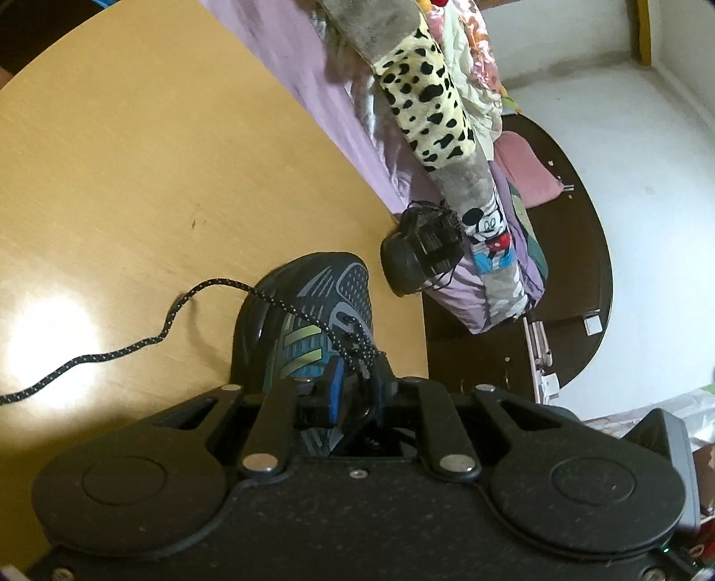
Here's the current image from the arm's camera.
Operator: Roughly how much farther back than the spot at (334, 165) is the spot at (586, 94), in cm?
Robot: ~134.3 centimetres
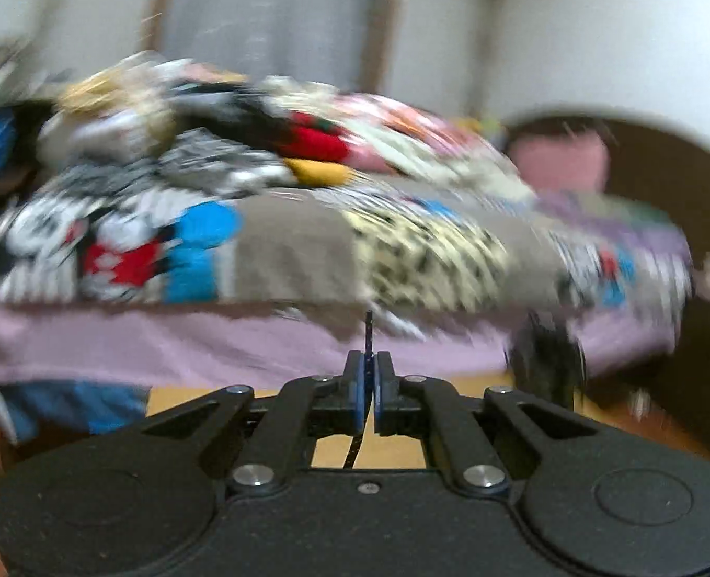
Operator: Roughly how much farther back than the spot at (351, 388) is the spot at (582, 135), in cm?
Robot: ~147.8 centimetres
